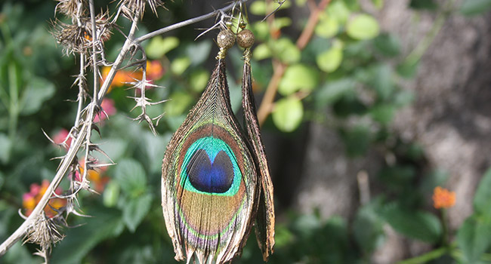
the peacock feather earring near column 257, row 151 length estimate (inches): 2.9
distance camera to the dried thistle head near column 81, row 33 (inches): 8.1
